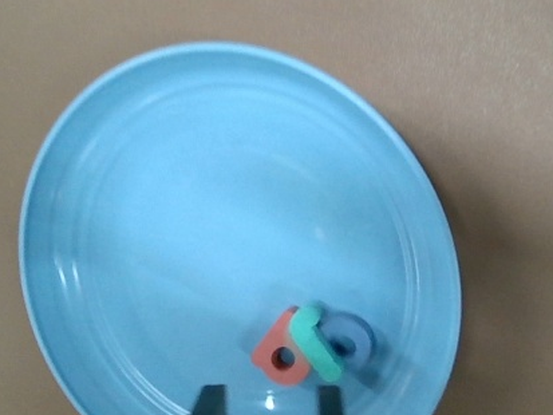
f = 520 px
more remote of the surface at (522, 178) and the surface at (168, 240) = The surface at (168, 240).
